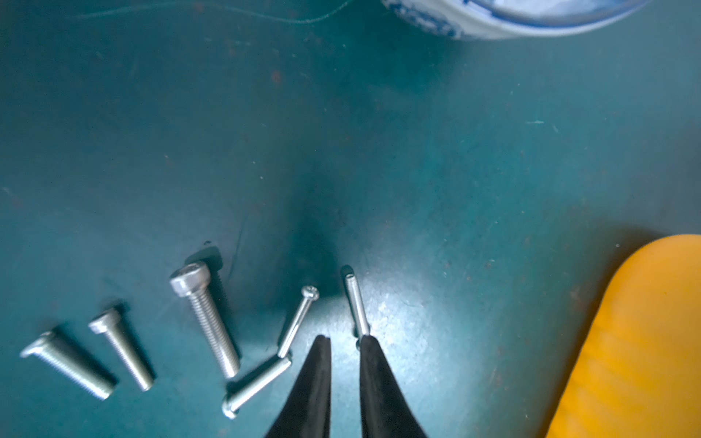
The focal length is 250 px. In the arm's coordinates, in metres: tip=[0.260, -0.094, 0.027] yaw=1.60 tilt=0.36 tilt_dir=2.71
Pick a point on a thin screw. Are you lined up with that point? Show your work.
Thin screw: pixel (356, 303)
Where the gripper would land: (340, 322)
Gap right in the picture: about 0.007 m
Gap up in the picture: about 0.009 m
Picture right, in the arm's axes = (cos(yaw), sin(yaw)) = (cos(1.60), sin(1.60)) = (-0.029, 1.000)
Picture up, in the arm's axes = (-sin(yaw), cos(yaw)) = (-1.000, -0.029)
Move = gap right * picture right + gap up * picture up = 0.007 * (-0.029, 1.000) + 0.009 * (-1.000, -0.029) = (-0.009, 0.007) m
New position = tip + move = (0.260, -0.094) + (-0.009, 0.007) = (0.251, -0.087) m
Length of the move = sqrt((-0.009)^2 + 0.007^2) = 0.011 m
Lined up (within 0.02 m)? 0.011 < 0.02, so yes
